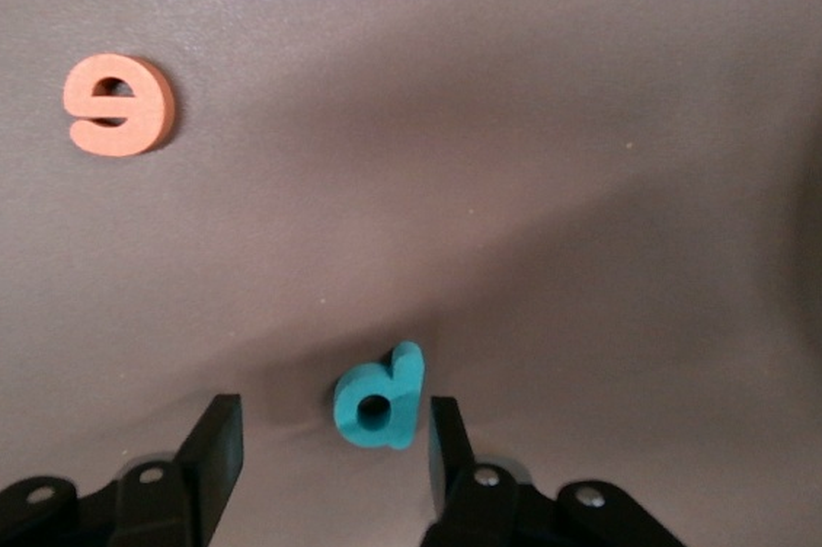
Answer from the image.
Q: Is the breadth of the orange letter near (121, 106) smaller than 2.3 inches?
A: yep
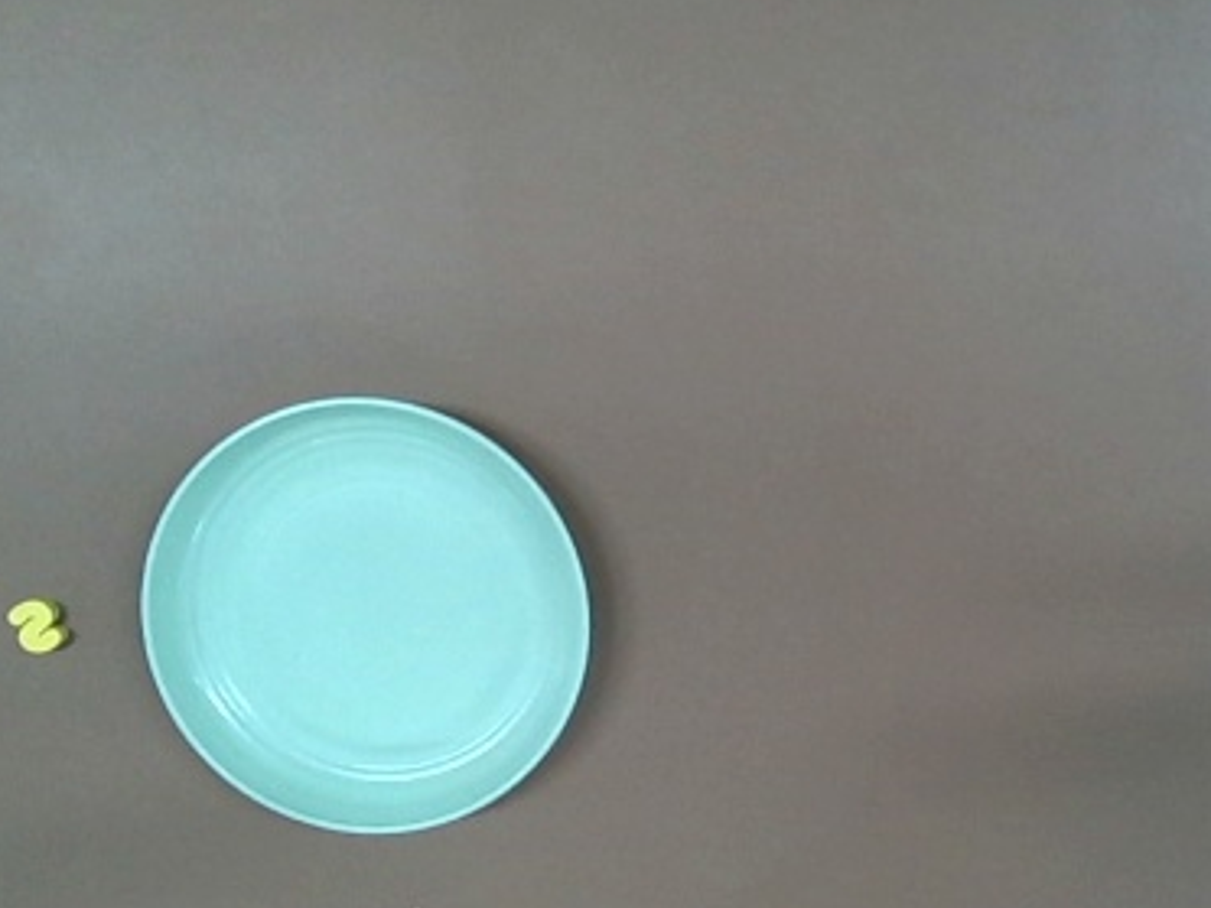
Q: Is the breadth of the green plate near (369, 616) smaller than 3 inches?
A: nope
